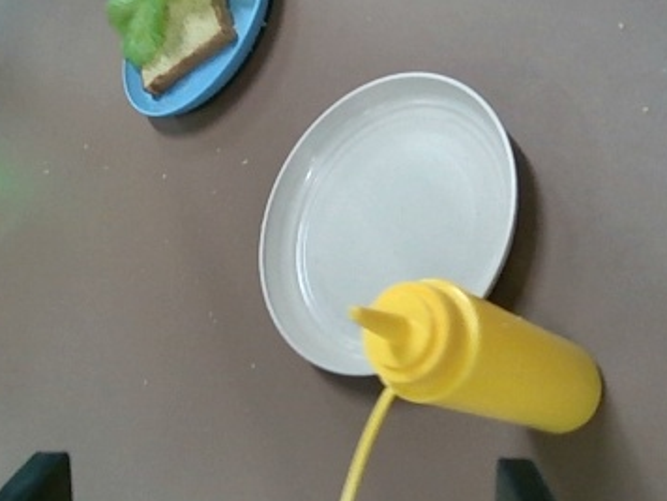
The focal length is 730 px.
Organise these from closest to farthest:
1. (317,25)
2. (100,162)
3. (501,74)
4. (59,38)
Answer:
(501,74) < (317,25) < (100,162) < (59,38)

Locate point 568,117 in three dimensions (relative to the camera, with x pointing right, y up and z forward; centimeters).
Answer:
(13.7, 7.8, 41.8)

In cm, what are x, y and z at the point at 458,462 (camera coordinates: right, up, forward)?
(6.9, -11.6, 40.5)

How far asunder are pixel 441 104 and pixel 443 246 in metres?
0.09

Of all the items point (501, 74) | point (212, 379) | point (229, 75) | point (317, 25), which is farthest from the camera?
point (229, 75)

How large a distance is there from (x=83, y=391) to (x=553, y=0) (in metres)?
0.50

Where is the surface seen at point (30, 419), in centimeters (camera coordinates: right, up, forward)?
(-28.6, -15.9, 69.4)

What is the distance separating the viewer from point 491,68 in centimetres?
46.3

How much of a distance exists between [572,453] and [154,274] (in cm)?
39.3

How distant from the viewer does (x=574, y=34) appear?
16.97 inches

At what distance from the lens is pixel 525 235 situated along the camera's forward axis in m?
0.41

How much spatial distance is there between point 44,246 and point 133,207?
15.5cm

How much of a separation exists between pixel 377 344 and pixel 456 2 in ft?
1.03

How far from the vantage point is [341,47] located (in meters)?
0.56

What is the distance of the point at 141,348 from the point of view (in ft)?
2.03

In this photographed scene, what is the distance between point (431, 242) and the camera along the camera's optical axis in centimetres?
44.7

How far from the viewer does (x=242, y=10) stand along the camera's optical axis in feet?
2.13

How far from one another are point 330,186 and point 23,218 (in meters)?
0.47

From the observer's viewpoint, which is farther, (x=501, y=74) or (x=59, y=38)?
(x=59, y=38)

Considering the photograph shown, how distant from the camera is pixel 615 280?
14.77 inches

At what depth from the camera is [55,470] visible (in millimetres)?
144

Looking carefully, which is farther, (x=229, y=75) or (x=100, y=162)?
(x=100, y=162)

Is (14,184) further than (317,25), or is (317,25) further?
(14,184)
